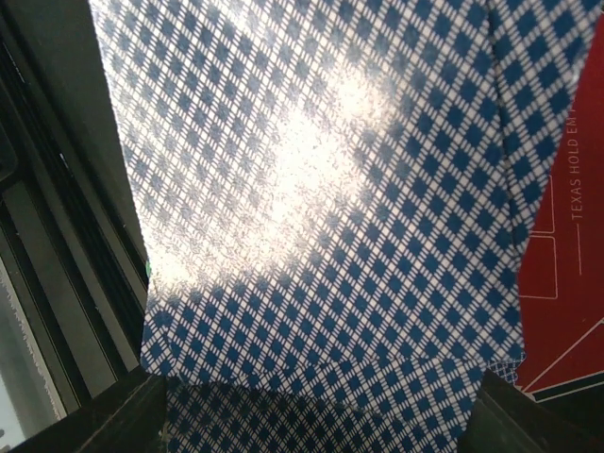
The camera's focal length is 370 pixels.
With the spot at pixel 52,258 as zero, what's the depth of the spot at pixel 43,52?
1.6 in
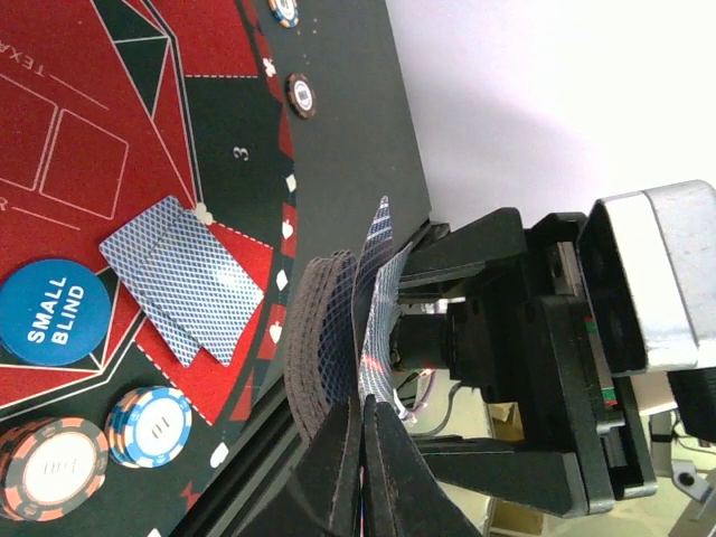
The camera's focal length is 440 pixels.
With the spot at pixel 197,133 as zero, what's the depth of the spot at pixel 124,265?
-2.2 in
